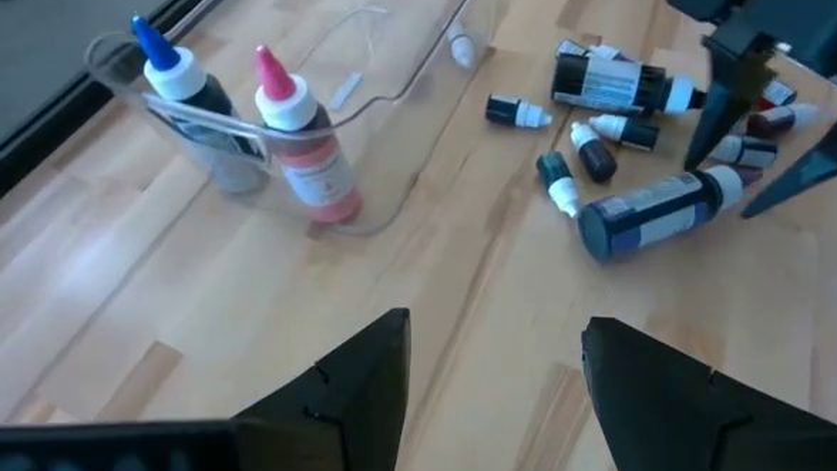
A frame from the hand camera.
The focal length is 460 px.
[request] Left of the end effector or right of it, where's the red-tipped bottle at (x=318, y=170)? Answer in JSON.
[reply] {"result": "left"}
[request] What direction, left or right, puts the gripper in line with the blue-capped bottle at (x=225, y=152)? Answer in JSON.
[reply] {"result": "left"}
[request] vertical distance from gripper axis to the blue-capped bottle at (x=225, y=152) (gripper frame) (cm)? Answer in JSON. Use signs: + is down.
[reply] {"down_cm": -1.8}
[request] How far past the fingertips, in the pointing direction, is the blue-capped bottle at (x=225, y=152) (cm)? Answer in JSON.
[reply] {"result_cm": 16.9}
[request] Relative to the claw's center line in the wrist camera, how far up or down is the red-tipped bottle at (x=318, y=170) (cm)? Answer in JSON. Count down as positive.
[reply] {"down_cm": -1.0}
